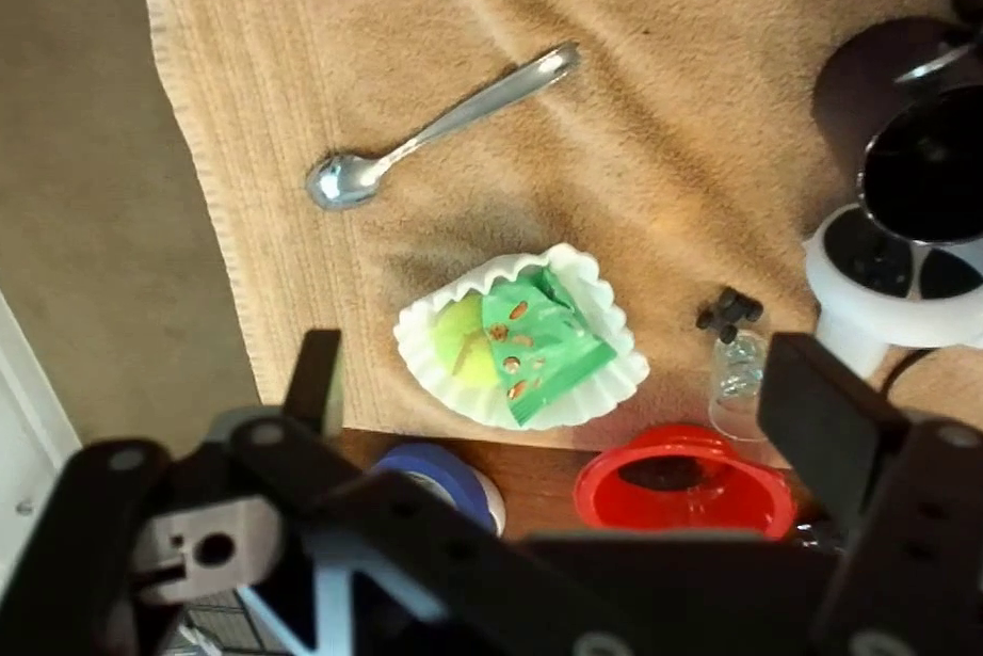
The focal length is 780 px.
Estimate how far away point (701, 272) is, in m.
0.504
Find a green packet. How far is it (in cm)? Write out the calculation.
Location: (557, 356)
Endpoints: (494, 365), (576, 306)
Size in the image = √((576 - 494)² + (365 - 306)²) = 101 px
True size ≈ 6.6 cm
Distance = focal length × true size / size in the image = 780 × 6.6 / 101 = 51.0 cm
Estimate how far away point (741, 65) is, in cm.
43.1
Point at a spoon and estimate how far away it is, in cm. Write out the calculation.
Location: (465, 112)
Endpoints: (311, 196), (569, 71)
Size in the image = √((569 - 311)² + (196 - 71)²) = 287 px
True size ≈ 19.0 cm
Distance = focal length × true size / size in the image = 780 × 19.0 / 287 = 51.6 cm
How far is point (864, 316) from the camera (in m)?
0.401
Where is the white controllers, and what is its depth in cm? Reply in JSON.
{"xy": [904, 319], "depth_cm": 39.0}
